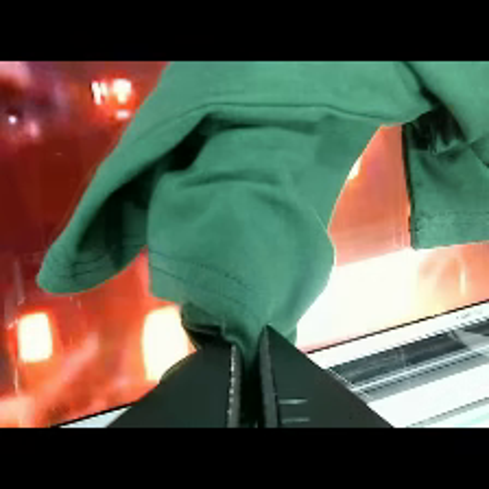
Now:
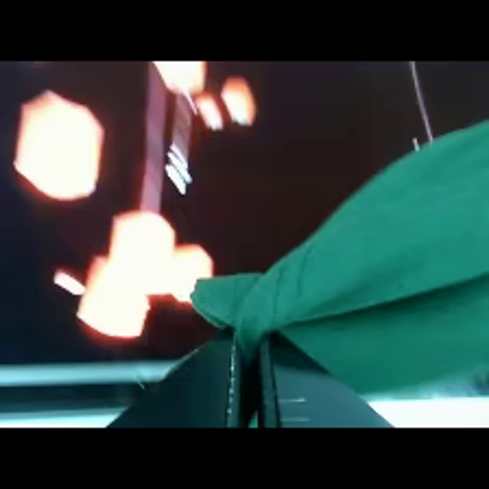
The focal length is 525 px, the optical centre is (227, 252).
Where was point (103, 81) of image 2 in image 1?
out of view
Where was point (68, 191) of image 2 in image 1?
out of view
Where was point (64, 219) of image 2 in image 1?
out of view
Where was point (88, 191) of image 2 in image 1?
out of view
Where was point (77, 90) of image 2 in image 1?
out of view
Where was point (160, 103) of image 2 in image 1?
out of view
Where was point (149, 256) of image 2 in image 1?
out of view
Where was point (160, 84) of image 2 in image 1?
out of view
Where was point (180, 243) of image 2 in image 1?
out of view
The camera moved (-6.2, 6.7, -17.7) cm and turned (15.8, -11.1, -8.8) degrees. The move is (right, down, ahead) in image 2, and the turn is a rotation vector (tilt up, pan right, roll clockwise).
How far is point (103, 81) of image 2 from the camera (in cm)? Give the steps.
Same point in image 1: out of view, so can't triangulate
Depth: about 43.8 cm
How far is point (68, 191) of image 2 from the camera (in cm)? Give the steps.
Same point in image 1: out of view, so can't triangulate
Depth: about 42.4 cm
